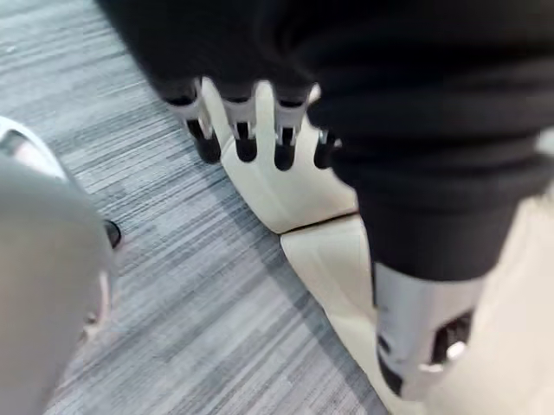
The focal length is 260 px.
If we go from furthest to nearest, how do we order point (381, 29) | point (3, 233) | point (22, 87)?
point (22, 87) > point (3, 233) > point (381, 29)

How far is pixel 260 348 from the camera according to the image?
2.128 ft

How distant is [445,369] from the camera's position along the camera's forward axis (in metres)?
0.08

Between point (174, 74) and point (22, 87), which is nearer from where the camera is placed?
point (174, 74)

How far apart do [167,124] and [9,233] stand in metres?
0.57

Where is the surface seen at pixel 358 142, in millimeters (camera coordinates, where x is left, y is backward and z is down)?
(-14, -50, -14)

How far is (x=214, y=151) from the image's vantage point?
0.526ft

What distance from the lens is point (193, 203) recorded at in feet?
2.11

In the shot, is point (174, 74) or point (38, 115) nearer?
point (174, 74)

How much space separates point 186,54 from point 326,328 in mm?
771

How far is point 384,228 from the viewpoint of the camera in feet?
0.18

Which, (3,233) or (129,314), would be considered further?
(129,314)

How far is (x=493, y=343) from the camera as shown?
0.38 metres

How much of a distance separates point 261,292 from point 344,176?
2.146ft

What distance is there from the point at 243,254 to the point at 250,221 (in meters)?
0.09

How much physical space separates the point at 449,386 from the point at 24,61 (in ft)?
3.30

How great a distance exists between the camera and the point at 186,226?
62.9cm

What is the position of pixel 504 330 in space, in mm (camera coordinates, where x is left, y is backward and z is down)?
(-328, -385, 168)

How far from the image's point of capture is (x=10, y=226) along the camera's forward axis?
0.468ft

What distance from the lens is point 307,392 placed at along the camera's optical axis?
2.221ft

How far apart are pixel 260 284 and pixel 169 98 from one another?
0.62 metres

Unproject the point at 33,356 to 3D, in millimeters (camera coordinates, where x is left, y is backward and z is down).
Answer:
(151, -156, 84)

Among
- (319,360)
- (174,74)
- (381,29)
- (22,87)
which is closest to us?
(381,29)
